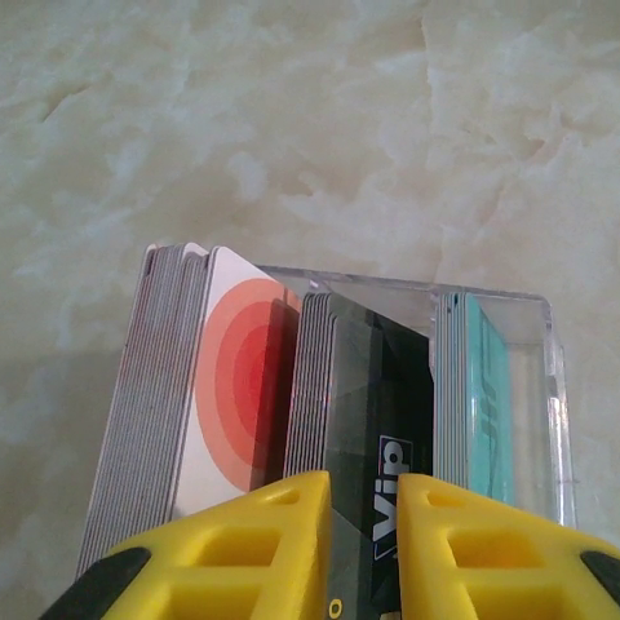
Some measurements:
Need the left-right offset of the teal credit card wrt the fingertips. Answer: For the teal credit card: 36 mm right.
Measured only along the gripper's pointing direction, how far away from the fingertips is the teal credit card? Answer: About 55 mm, forward only.
